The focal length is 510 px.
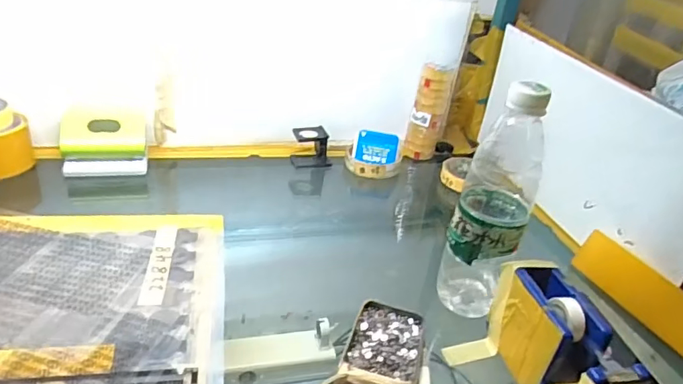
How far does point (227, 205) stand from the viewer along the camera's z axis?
825mm

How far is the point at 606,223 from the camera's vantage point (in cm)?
61.0

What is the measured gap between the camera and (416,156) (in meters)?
0.820

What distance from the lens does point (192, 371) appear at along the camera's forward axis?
1.301 feet

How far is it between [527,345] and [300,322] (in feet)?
1.196

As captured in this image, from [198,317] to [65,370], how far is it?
0.354 feet

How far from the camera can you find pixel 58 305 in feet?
1.445

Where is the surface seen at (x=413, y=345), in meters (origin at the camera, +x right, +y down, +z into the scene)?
(0.062, 0.133, 0.438)

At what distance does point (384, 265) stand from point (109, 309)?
1.636 ft

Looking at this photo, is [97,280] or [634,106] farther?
[634,106]

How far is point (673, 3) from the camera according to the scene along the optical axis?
70.1cm

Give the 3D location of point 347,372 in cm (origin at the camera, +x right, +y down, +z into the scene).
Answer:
(0.5, 14.0, 39.3)

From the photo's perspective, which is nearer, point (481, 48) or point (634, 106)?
point (634, 106)

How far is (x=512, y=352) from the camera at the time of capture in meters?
0.433

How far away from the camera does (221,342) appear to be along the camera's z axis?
431 millimetres

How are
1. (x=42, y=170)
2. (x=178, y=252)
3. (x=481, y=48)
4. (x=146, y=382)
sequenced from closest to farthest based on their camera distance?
1. (x=146, y=382)
2. (x=178, y=252)
3. (x=42, y=170)
4. (x=481, y=48)

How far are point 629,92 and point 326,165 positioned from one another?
401 millimetres

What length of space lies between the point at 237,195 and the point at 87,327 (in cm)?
41.1

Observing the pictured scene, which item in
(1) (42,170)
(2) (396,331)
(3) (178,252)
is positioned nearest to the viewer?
(2) (396,331)

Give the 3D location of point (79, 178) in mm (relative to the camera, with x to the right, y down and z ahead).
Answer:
(-339, -17, 654)

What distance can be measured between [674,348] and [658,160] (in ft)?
0.627

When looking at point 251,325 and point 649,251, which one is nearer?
point 649,251

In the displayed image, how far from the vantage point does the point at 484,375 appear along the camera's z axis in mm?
614
